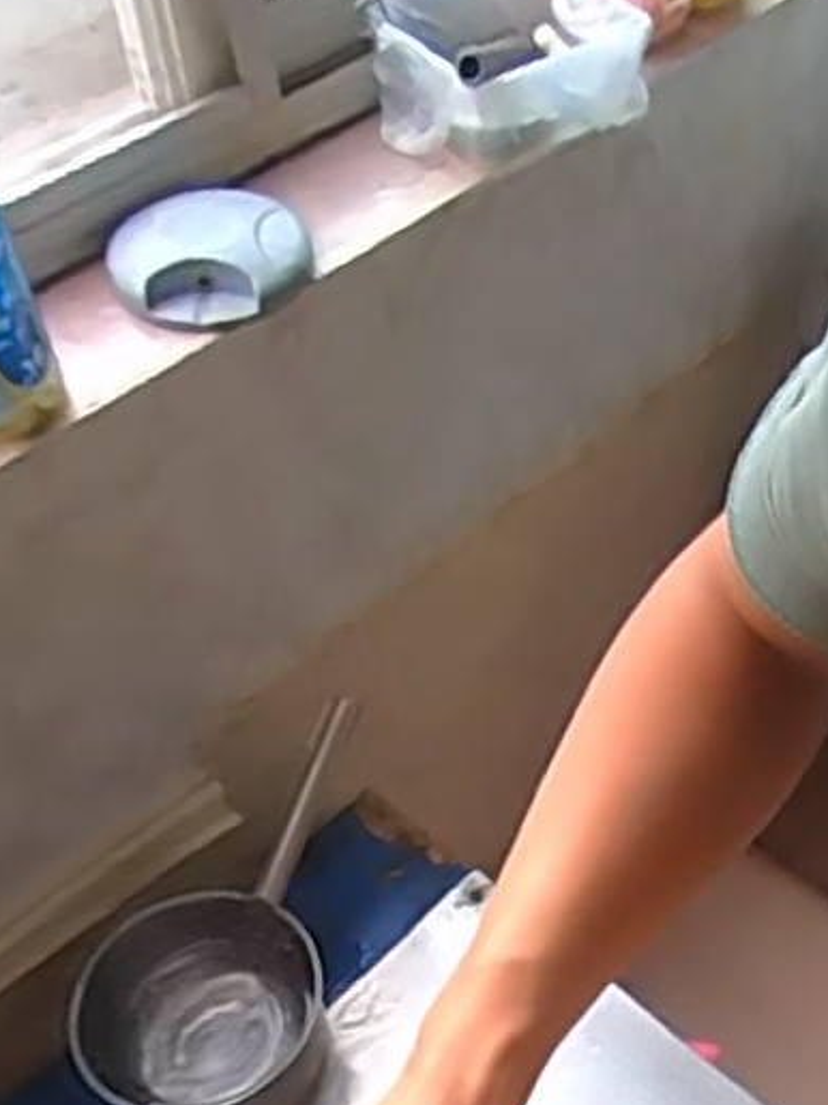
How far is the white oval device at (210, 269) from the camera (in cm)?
84.0
